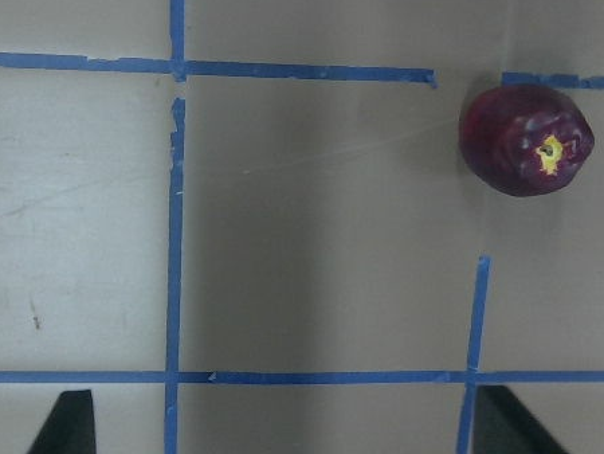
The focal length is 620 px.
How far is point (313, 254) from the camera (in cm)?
47.1
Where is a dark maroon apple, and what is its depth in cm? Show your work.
Pixel: (525, 134)
Edges: (526, 85), (526, 195)
Apparent size = 195 - 85 = 110 px
Physical size ≈ 7.3 cm
Distance from the camera = focal length * physical size / apparent size = 620 * 7.3 / 110 = 41.1 cm
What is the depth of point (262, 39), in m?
0.437
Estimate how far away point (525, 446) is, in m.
0.119
